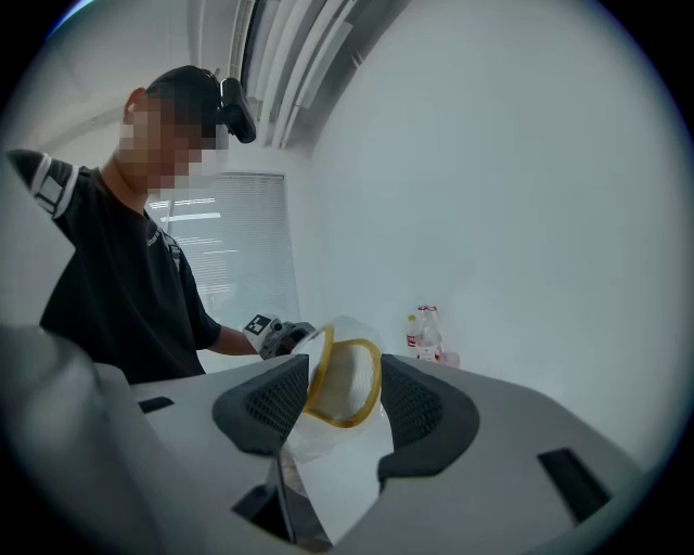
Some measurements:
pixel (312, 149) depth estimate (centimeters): 146.3
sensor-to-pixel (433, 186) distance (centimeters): 50.7
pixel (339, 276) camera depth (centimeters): 119.9
